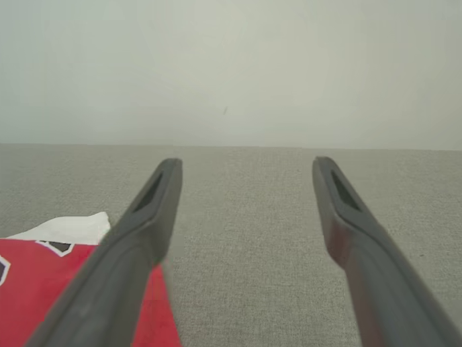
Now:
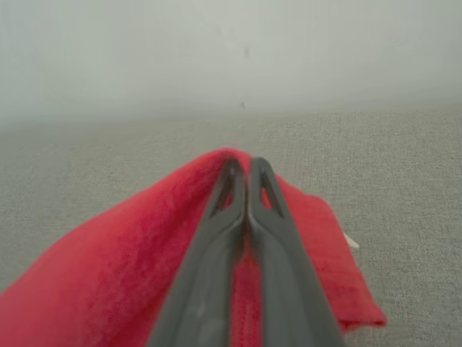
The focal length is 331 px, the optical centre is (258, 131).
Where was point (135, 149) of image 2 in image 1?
[211, 165]
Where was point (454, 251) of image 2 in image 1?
[401, 207]
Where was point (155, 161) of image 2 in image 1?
[225, 170]
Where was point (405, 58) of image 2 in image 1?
[369, 140]
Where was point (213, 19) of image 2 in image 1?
[243, 108]
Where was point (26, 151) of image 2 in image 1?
[136, 164]
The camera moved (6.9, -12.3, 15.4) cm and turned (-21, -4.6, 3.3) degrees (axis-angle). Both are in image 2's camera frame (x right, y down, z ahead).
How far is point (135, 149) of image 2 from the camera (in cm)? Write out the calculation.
In image 1: (211, 165)
Lens distortion: small
With the camera's turn undone = (211, 165) rotated by (21, 4.6, -3.3) degrees = (236, 44)
Disparity in y = 44 − 149 = -105 px
Pixels from centre = 44 − 131 = -87 px
Depth = (focal length × move down − pixels from centre × move ahead) / disparity = (331 × (-12.3) − (-87) × 15.4) / (-105) = (-4071.3 − (-1339.8)) / (-105) = -2731.5 / (-105) = 26.0 cm
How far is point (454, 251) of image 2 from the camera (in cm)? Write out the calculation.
In image 1: (401, 207)
Lens distortion: small
With the camera's turn undone = (401, 207) rotated by (21, 4.6, -3.3) degrees = (433, 75)
Disparity in y = 75 − 251 = -176 px
Pixels from centre = 75 − 131 = -56 px
Depth = (focal length × move down − pixels from centre × move ahead) / disparity = (331 × (-12.3) − (-56) × 15.4) / (-176) = (-4071.3 − (-862.4)) / (-176) = -3208.9 / (-176) = 18.2 cm
